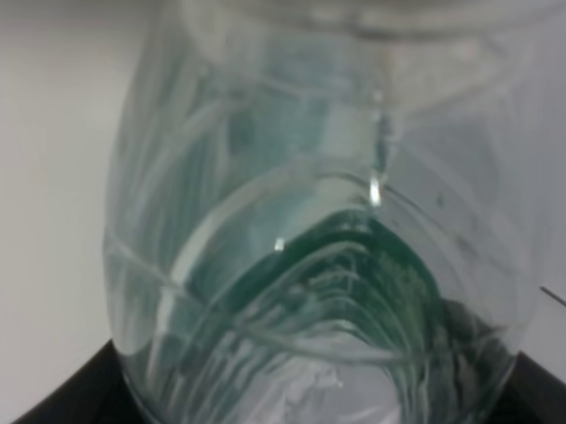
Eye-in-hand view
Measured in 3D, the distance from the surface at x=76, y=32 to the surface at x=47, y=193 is 56 millimetres.
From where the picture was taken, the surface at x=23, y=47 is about 181 millimetres away.
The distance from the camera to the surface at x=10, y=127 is 187 millimetres.
